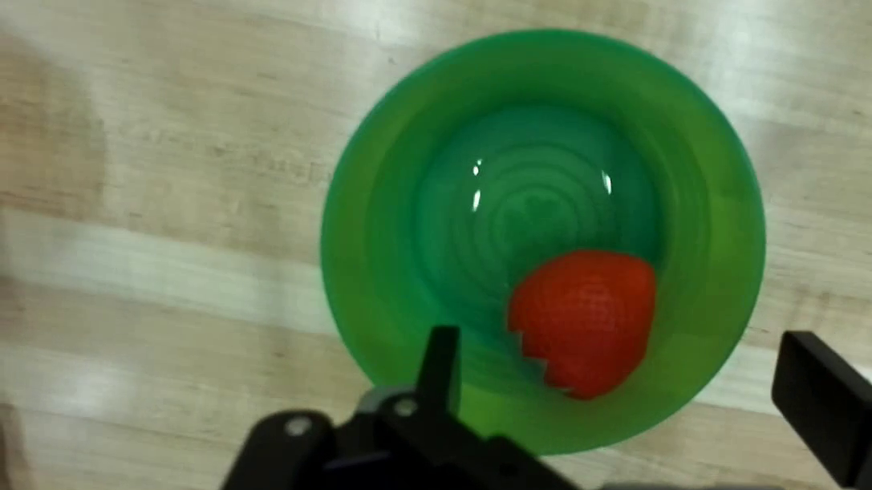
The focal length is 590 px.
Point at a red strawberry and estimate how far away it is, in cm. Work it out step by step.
Position in the image: (590, 317)
Edge pixels: (572, 397), (587, 250)
Apparent span = √((587 - 572)² + (397 - 250)²) = 148 px
True span ≈ 4.5 cm
Depth = focal length × true span / apparent span = 590 × 4.5 / 148 = 17.9 cm
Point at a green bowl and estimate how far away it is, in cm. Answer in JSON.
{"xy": [538, 189], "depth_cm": 19.4}
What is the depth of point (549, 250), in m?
0.20
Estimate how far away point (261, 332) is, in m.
0.22
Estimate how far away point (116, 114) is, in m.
0.19
